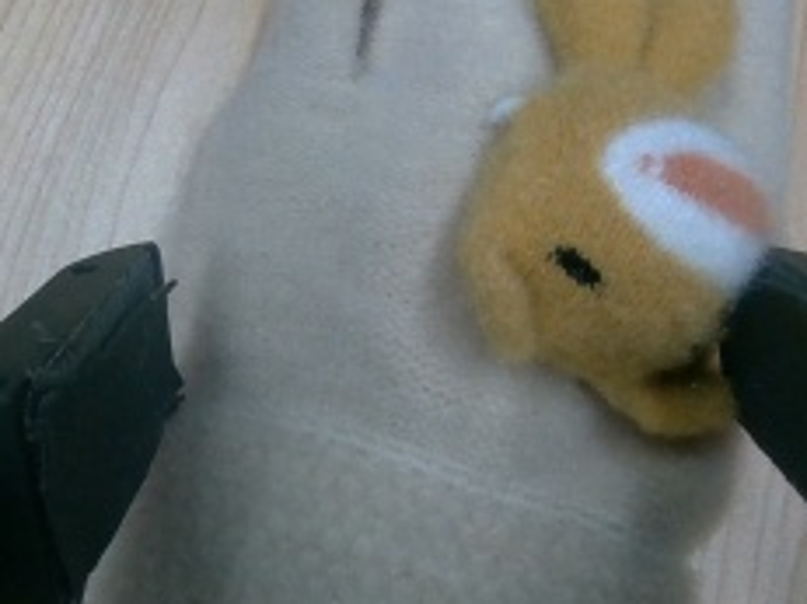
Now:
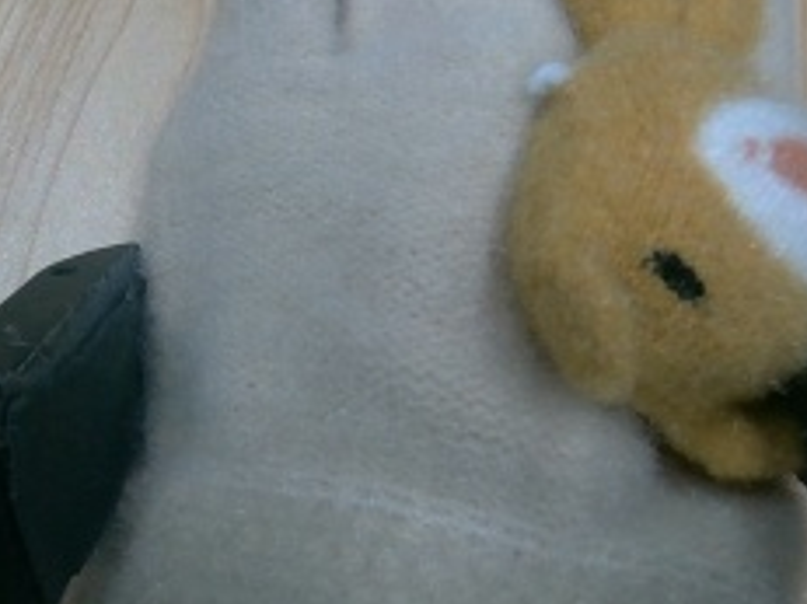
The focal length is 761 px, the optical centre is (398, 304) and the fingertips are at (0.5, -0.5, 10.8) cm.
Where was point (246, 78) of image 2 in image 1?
[280, 92]
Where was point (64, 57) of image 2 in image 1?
[144, 52]
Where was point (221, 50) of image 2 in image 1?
[263, 66]
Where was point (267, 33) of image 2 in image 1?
[301, 56]
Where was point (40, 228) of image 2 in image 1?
[123, 202]
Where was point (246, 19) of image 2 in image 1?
[285, 43]
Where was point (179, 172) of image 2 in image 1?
[219, 162]
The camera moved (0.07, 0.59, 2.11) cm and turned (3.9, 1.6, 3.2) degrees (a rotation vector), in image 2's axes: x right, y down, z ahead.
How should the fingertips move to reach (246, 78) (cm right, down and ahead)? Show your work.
Match in image 1: (280, 92)
Lens distortion: small
Without the rotation = (280, 92) rotated by (-3.9, -1.6, -3.2) degrees = (250, 153)
Disparity in y = 153 - 78 = 75 px
Pixels from centre = 153 - 304 = -151 px
Depth = (focal length · move down - pixels from centre · move ahead) / disparity = (761 · 0.59 - (-151) · 2.11) / 75 = (448.99 - (-318.61)) / 75 = 767.6 / 75 = 10.2 cm
Right of the camera = (x - centre x) · depth / focal length = (246 - 398) · 10.2 / 761 = -2.0 cm
Down from the camera = (y - centre y) · depth / focal length = (78 - 304) · 10.2 / 761 = -3.0 cm
Offset = (right, down, depth) - fingertips = (-2.0, -3.0, 10.2) - (0.5, -0.5, 10.8) = (-2.5, -2.5, -0.6) cm
Between the fingers? no
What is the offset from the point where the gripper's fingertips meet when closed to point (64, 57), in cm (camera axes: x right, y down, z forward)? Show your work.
Match in image 1: (144, 52)
Lens distortion: small
Without the rotation = (144, 52) rotated by (-3.9, -1.6, -3.2) degrees = (113, 121)
Disparity in y = 121 - 57 = 64 px
Pixels from centre = 121 - 304 = -183 px
Depth = (focal length · move down - pixels from centre · move ahead) / disparity = (761 · 0.59 - (-183) · 2.11) / 64 = (448.99 - (-386.13)) / 64 = 835.12 / 64 = 13.0 cm
Right of the camera = (x - centre x) · depth / focal length = (64 - 398) · 13.0 / 761 = -5.7 cm
Down from the camera = (y - centre y) · depth / focal length = (57 - 304) · 13.0 / 761 = -4.2 cm
Offset = (right, down, depth) - fingertips = (-5.7, -4.2, 13.0) - (0.5, -0.5, 10.8) = (-6.2, -3.7, 2.2) cm
Between the fingers? no
